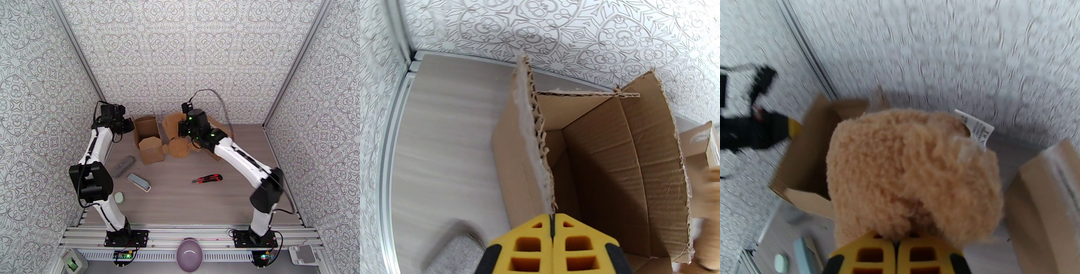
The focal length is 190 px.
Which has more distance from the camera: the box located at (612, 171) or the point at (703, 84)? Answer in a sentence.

In terms of distance to the camera, between the point at (703, 84) and the box located at (612, 171) the larger belongs to the point at (703, 84).

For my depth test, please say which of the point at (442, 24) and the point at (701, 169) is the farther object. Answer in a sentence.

Comparing the point at (442, 24) with the point at (701, 169), the object at greater depth is the point at (701, 169).

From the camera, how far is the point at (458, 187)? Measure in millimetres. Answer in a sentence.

Relative to the camera, the point at (458, 187) sits at a depth of 270 mm.

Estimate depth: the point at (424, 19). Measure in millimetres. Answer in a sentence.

Relative to the camera, the point at (424, 19) sits at a depth of 233 mm.

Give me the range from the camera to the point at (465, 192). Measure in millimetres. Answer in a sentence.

The camera sees the point at (465, 192) at a depth of 272 mm.

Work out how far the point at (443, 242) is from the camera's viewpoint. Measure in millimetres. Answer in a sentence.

The distance between the camera and the point at (443, 242) comes out to 230 mm.

